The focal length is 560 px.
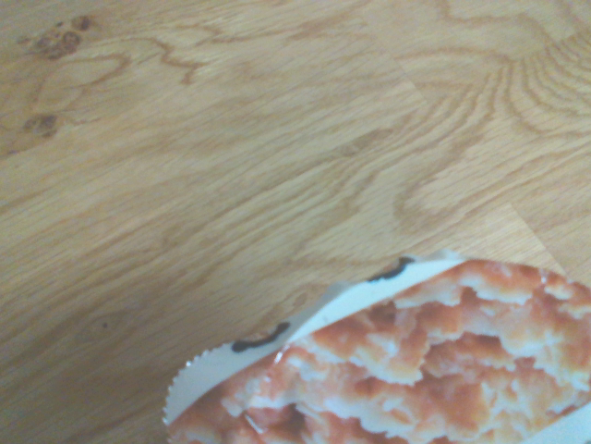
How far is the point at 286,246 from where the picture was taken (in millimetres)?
199

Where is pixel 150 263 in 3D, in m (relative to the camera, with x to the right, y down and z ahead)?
(-0.050, 0.016, 0.193)

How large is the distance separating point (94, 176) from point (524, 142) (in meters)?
0.166

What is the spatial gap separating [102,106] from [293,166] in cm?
7.7

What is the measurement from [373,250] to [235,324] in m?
0.055

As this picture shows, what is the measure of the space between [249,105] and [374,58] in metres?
0.058

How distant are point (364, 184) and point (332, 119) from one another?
31 mm

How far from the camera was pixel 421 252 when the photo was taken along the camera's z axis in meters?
0.201

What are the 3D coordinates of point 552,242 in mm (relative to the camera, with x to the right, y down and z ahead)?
(93, 10, 206)

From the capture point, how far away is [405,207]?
8.18 inches

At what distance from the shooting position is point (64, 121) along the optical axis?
214 mm

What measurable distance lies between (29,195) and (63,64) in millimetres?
58

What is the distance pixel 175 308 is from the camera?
0.187 meters

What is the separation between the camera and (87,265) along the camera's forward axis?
0.191 m

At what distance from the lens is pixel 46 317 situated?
183 millimetres

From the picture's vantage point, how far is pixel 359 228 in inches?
8.00

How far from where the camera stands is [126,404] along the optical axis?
0.571 ft

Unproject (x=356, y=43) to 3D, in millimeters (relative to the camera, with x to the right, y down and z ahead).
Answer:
(26, -74, 240)
